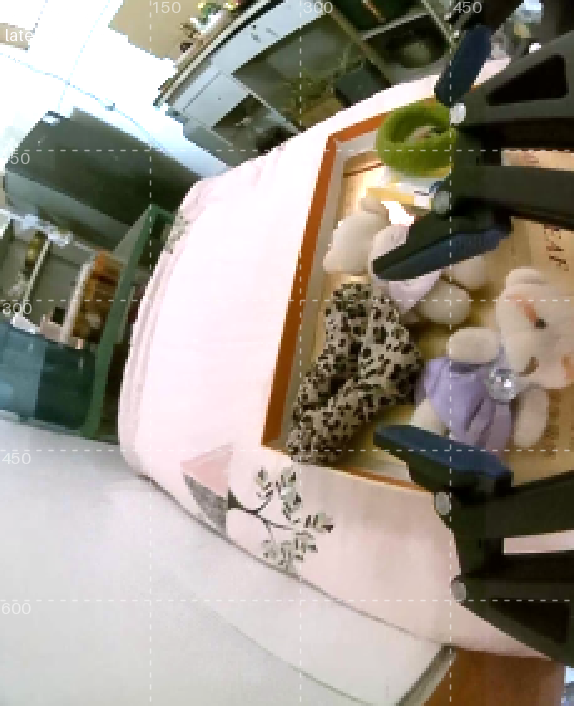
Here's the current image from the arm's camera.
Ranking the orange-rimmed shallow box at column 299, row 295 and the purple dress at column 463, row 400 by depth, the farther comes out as the orange-rimmed shallow box.
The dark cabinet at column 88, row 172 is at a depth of fifty-nine inches.
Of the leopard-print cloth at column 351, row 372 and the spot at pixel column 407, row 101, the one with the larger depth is the spot at pixel column 407, row 101.
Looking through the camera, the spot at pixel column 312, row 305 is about ten inches away.
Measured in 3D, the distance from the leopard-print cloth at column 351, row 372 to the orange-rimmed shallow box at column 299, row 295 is three inches.
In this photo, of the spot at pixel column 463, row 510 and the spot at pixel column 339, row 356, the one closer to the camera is the spot at pixel column 463, row 510.
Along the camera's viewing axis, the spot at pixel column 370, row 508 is seven inches out.
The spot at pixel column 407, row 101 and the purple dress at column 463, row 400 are thirteen inches apart.
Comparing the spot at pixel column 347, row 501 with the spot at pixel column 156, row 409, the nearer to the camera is the spot at pixel column 347, row 501.
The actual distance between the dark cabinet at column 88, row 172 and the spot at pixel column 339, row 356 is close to eighty-seven inches.
